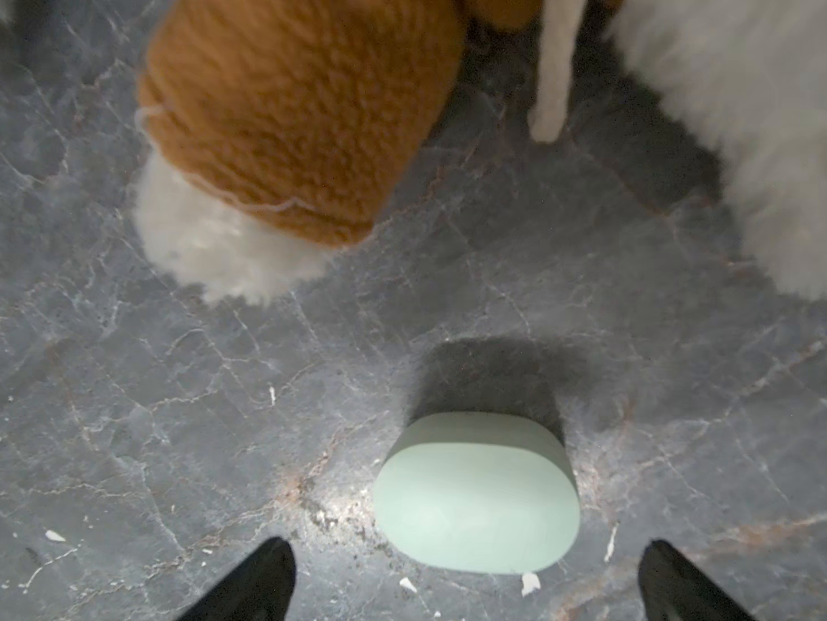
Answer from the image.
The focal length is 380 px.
The mint-green charging case near (x=475, y=498) closer than 3 cm to the fingertips?
A: No
B: Yes
=> B
